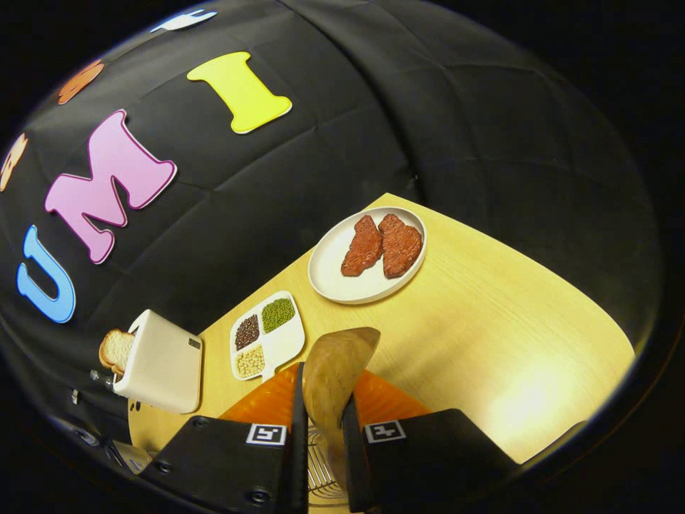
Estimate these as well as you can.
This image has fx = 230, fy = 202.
### I need to know which is nearer the camera, the wooden spoon at (x=332, y=370) or the spot at pixel (x=466, y=341).
The wooden spoon at (x=332, y=370).

### Does the camera see the spot at pixel (x=364, y=412) from a shorter distance than the spot at pixel (x=506, y=203)? Yes or no?
Yes.

### Depth to the spot at pixel (x=293, y=358), please. Use centimetres.
29.3 cm.

### Need to know if the spot at pixel (x=358, y=357) is further from the camera than the spot at pixel (x=482, y=125). Yes or no?
No.

### please estimate depth for the spot at pixel (x=499, y=249)
Use centimetres.
26.6 cm.

### Length of the straight line joining the spot at pixel (x=364, y=412) and the wooden spoon at (x=332, y=370) (centimetres)?
3.0 cm.

